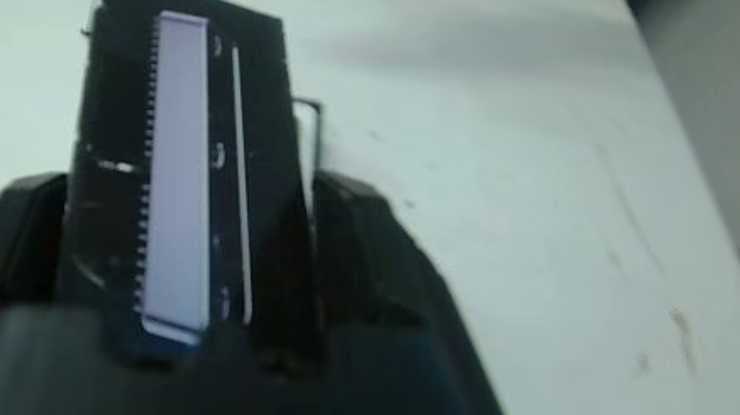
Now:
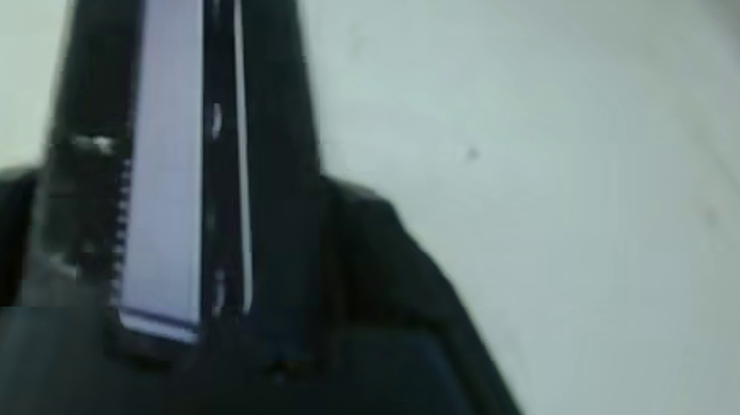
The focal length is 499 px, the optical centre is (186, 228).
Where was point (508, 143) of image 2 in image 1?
[475, 198]
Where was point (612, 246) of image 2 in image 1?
[535, 263]
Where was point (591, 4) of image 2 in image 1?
[572, 116]
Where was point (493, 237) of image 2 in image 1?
[449, 247]
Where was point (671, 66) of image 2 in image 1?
[631, 160]
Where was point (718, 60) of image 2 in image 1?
[682, 157]
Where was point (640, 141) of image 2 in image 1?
[582, 206]
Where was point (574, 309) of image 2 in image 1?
[495, 291]
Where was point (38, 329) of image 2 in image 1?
on the gripper
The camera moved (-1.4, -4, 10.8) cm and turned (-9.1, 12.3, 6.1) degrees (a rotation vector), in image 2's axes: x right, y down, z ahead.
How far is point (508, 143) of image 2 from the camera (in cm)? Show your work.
In image 1: (475, 198)
Lens distortion: small
Corrected for the turn = (475, 198) rotated by (9.1, -12.3, -6.1) degrees = (343, 100)
Parallax in x = 343 − 508 = -165 px
Pixels from centre = 343 − 186 = 157 px
Depth = (focal length × move right − pixels from centre × move ahead) ÷ parallax = (499 × (-1.4) − 157 × 10.8) ÷ (-165) = (-698.6 − 1695.6) ÷ (-165) = -2394.2 ÷ (-165) = 14.5 cm
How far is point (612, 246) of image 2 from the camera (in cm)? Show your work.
In image 1: (535, 263)
Lens distortion: small
Corrected for the turn = (535, 263) rotated by (9.1, -12.3, -6.1) degrees = (394, 156)
Parallax in x = 394 − 612 = -218 px
Pixels from centre = 394 − 186 = 208 px
Depth = (focal length × move right − pixels from centre × move ahead) ÷ parallax = (499 × (-1.4) − 208 × 10.8) ÷ (-218) = (-698.6 − 2246.4) ÷ (-218) = -2945 ÷ (-218) = 13.5 cm
